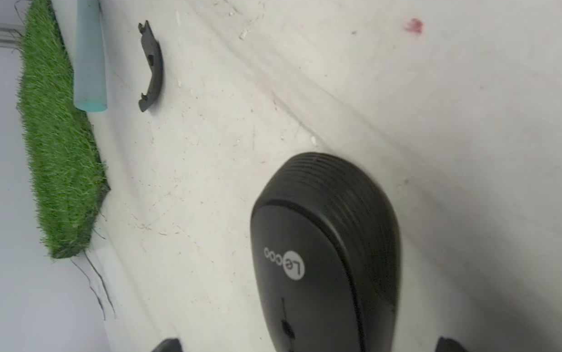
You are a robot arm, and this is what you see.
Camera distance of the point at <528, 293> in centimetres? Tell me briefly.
Roughly 7.5 cm.

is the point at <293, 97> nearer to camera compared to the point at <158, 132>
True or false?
True.

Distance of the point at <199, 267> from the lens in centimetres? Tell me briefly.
Roughly 23.3 cm.

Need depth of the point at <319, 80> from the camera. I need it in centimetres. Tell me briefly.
About 12.0 cm.

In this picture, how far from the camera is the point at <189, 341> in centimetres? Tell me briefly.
It's roughly 27.2 cm from the lens.

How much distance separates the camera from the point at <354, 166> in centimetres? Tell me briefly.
10.8 cm.

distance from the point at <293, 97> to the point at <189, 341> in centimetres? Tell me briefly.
Around 23.2 cm, point to point.

